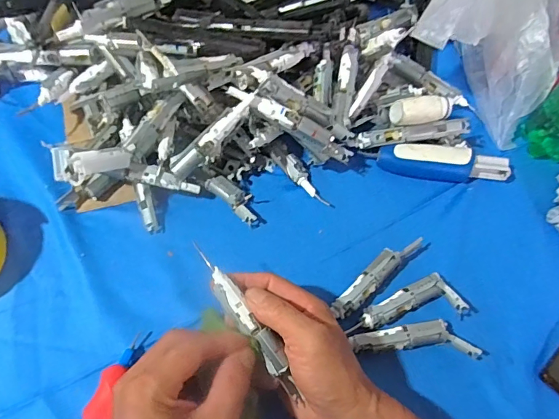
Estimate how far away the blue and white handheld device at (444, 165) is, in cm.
44.9
